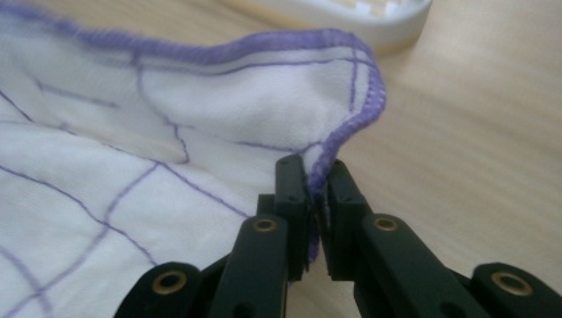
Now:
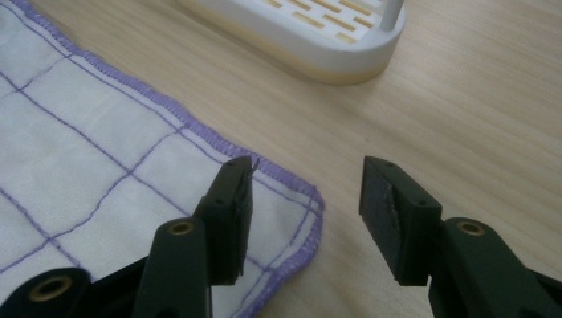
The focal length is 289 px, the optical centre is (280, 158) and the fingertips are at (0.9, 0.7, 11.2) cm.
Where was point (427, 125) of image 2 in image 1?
[462, 87]
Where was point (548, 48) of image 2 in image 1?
out of view
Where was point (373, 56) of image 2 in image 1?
[405, 25]
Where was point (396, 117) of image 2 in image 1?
[432, 81]
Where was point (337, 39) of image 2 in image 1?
[370, 14]
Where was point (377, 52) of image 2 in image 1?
[409, 21]
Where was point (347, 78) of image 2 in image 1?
[382, 50]
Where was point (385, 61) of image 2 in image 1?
[417, 30]
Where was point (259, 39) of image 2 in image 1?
[296, 22]
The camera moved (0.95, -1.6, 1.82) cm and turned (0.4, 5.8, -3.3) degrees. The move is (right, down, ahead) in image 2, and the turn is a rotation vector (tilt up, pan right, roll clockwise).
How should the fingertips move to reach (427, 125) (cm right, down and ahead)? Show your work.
In image 1: (462, 87)
Lens distortion: small
Without the rotation = (462, 87) rotated by (-0.4, -5.8, 3.3) degrees = (427, 102)
Shift in y = 102 - 125 = -23 px
Pixels from centre = 102 - 158 = -56 px
Depth = (focal length * move down - pixels from centre * move ahead) / shift = (289 * (-1.6) - (-56) * 1.82) / (-23) = (-462.4 - (-101.92)) / (-23) = -360.48 / (-23) = 15.7 cm
Right of the camera = (x - centre x) * depth / focal length = (427 - 280) * 15.7 / 289 = 8.0 cm
Down from the camera = (y - centre y) * depth / focal length = (125 - 158) * 15.7 / 289 = -1.8 cm
From the fingertips = (right, down, depth) - fingertips = (8.0, -1.8, 15.7) - (0.9, 0.7, 11.2) = (7.1, -2.5, 4.5) cm
If I closed now, would that point be between the fingertips? no
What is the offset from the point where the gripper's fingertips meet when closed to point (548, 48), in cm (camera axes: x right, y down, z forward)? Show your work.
In image 1: out of view, so can't triangulate
Estimated depth ≈ 17.7 cm
Right of the camera = (x - centre x) * depth / focal length = (548 - 280) * 17.7 / 289 = 16.4 cm
Down from the camera = (y - centre y) * depth / focal length = (48 - 158) * 17.7 / 289 = -6.7 cm
From the fingertips = (right, down, depth) - fingertips = (16.4, -6.7, 17.7) - (0.9, 0.7, 11.2) = (15.5, -7.4, 6.5) cm
If I closed now, would that point be between the fingertips? no
